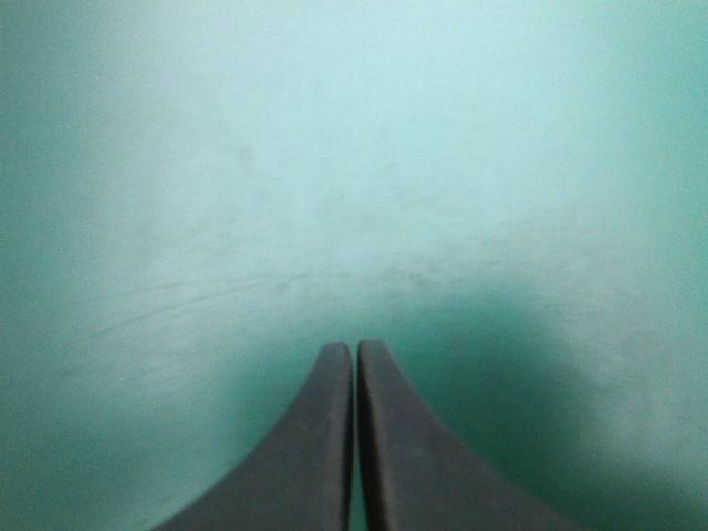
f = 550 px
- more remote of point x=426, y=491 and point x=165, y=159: point x=165, y=159
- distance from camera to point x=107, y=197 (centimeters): 27.8
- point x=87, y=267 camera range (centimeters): 27.0
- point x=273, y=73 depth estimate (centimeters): 28.6
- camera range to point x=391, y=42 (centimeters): 29.1
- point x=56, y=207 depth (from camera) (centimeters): 27.7
